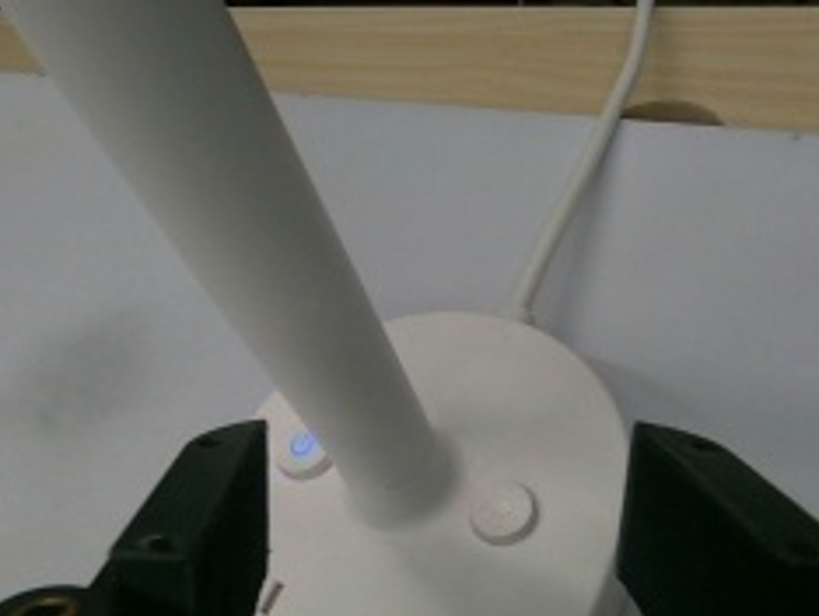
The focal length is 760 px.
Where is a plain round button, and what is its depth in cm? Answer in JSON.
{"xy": [502, 516], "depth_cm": 15.9}
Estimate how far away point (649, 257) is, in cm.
22.3
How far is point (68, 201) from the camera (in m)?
0.35
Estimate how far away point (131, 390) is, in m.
0.26
